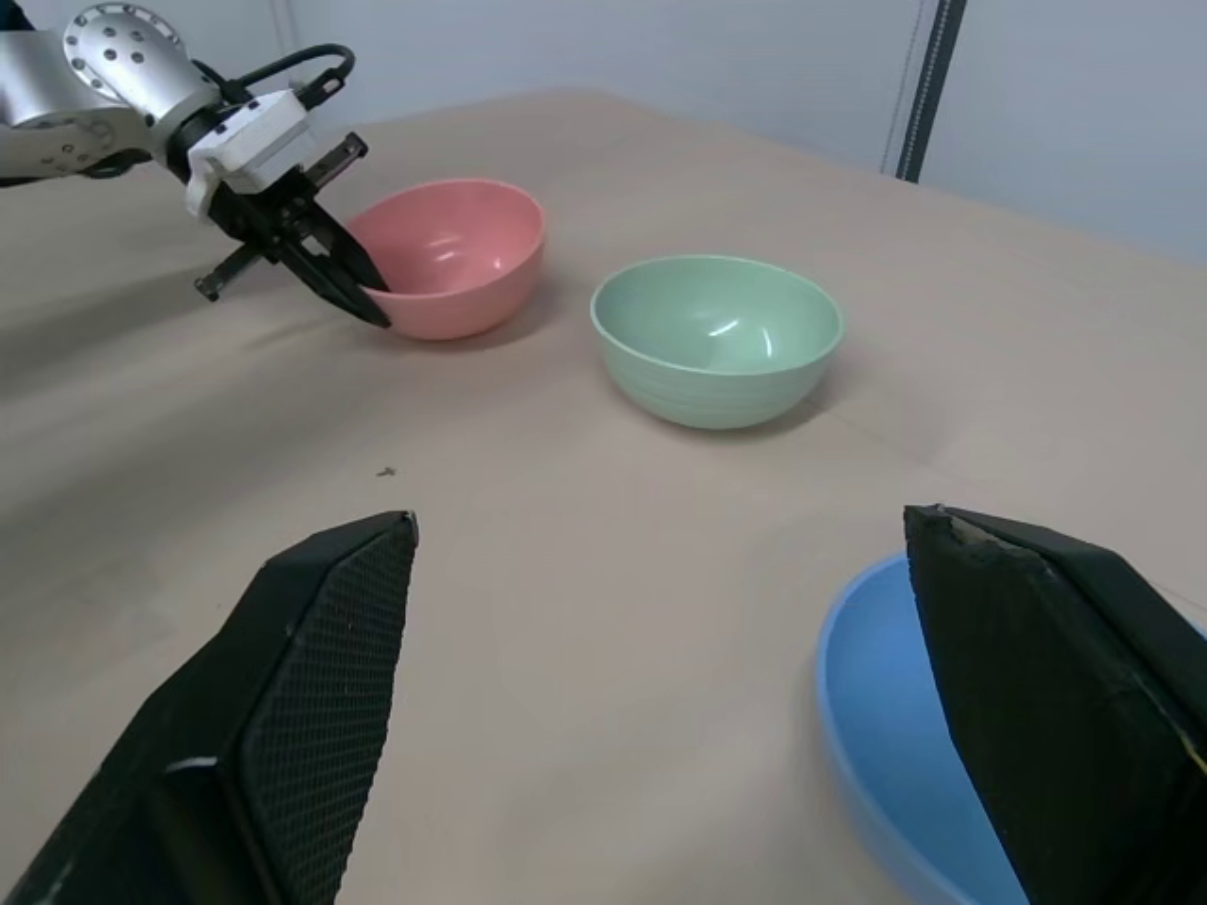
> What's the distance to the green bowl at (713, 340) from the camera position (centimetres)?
43.6 centimetres
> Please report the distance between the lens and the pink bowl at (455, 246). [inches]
19.7 inches
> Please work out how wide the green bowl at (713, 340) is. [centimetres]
12.0 centimetres
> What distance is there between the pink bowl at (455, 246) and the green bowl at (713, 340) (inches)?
7.5 inches
